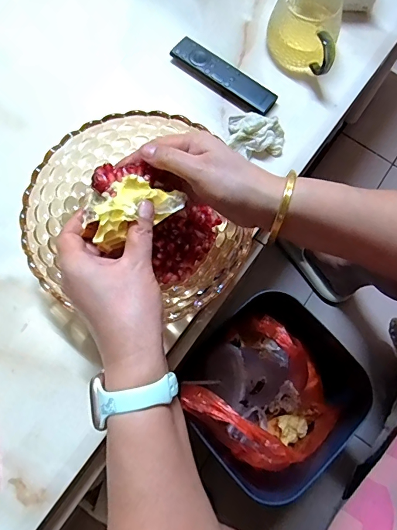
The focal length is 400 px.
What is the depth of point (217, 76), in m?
0.535
